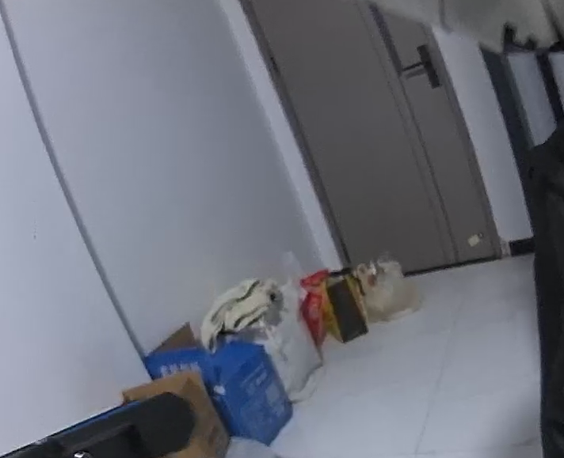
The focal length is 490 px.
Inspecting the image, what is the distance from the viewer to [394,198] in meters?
2.428

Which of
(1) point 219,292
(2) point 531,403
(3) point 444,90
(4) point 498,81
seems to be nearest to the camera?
(4) point 498,81

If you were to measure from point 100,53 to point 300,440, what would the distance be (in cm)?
147.3

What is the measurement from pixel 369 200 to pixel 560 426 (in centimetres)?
223.9

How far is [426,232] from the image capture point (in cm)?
240.0

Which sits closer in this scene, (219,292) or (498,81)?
(498,81)

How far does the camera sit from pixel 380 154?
2396 millimetres

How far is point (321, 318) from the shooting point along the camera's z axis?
1980 millimetres

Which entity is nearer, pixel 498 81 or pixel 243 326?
pixel 498 81

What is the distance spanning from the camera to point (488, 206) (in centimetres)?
220.8

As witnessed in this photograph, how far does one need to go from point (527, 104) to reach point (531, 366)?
49.75 inches

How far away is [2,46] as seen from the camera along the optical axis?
4.073 ft

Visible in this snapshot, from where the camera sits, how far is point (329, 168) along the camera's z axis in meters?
2.542

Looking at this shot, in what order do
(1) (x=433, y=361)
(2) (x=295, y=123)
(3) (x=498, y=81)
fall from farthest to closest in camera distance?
1. (2) (x=295, y=123)
2. (1) (x=433, y=361)
3. (3) (x=498, y=81)

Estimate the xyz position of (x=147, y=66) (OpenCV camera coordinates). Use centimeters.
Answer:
(-52.1, -66.5, 181.8)

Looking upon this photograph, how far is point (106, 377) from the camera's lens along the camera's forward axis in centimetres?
125.5

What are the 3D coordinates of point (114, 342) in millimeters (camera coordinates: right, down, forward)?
(-485, 310, 1323)

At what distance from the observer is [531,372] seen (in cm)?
122.4

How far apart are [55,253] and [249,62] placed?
161.6cm

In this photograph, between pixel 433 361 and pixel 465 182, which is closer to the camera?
pixel 433 361

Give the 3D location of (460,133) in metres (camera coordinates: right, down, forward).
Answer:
(0.820, -0.482, 2.179)

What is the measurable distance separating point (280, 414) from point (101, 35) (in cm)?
148.0

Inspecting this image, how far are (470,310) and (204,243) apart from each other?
3.458 feet
